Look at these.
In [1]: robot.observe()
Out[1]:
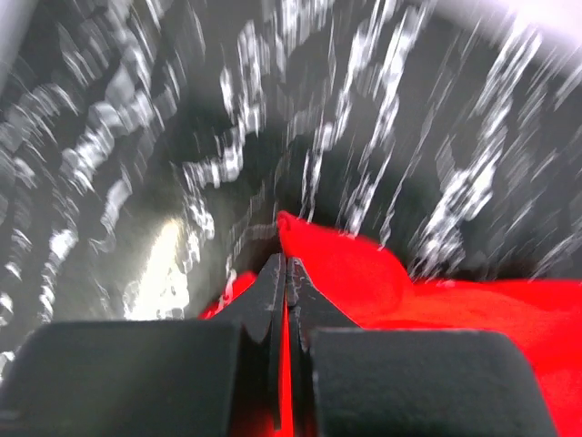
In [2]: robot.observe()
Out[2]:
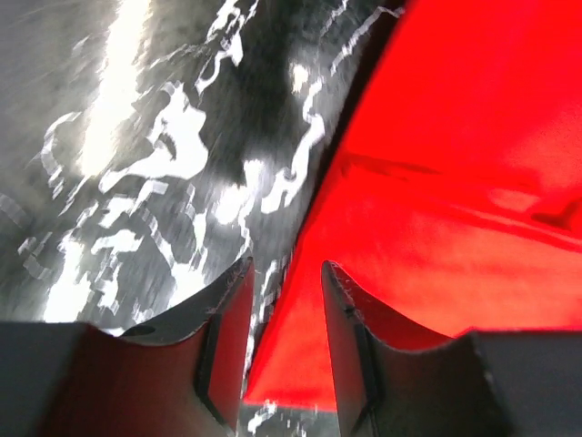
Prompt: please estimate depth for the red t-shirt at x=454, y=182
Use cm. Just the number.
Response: 17.2

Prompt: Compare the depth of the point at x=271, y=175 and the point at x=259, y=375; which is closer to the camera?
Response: point at x=271, y=175

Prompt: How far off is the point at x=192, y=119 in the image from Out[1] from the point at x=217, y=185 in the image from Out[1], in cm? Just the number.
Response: 7.2

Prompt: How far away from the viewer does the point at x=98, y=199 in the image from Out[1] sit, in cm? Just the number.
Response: 36.0

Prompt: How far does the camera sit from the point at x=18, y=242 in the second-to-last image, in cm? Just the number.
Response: 35.2

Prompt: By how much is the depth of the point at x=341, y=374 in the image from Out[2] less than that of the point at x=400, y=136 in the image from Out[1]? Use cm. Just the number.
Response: 29.2

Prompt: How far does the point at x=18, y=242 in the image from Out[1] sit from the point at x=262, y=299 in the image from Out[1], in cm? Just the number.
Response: 36.6

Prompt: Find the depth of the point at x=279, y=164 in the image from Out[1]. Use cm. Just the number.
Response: 38.0

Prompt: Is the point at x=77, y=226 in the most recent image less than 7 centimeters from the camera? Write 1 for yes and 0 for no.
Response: 0

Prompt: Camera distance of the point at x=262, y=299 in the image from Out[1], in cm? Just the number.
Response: 10.2

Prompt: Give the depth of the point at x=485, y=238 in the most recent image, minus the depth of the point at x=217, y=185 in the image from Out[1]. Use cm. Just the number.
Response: -18.2

